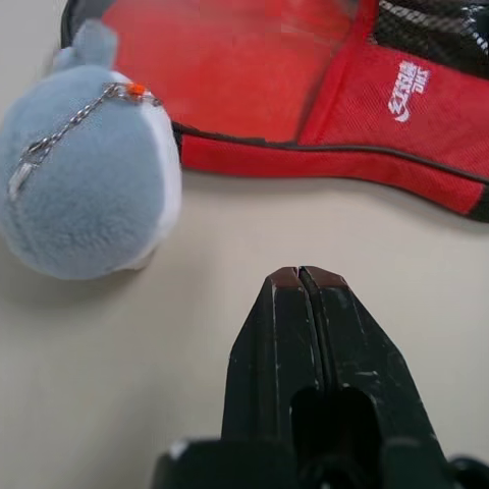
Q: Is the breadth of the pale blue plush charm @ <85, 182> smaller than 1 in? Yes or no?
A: No.
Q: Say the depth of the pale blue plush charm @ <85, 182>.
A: 5.0 in.
